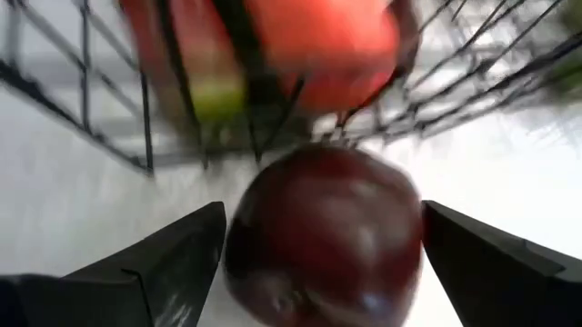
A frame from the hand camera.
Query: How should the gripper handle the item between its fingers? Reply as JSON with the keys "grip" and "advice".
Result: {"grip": "gentle", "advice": "Hold it just firmly enough that it does not slip, and set it down softly to avoid bruising it."}
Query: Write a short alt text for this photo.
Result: A blurry close-up of a black gripper at a dark red round fruit beside a wire basket of colourful items.
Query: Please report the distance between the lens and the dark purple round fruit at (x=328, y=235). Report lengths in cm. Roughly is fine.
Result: Around 9 centimetres.
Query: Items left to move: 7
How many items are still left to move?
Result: There are 7 items left to move.
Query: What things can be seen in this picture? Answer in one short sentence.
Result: A dark round fruit, two black gripper fingers and a black wire basket holding red and yellowish items are in view.
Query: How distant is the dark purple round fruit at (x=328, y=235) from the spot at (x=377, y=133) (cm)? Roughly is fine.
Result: Around 11 centimetres.
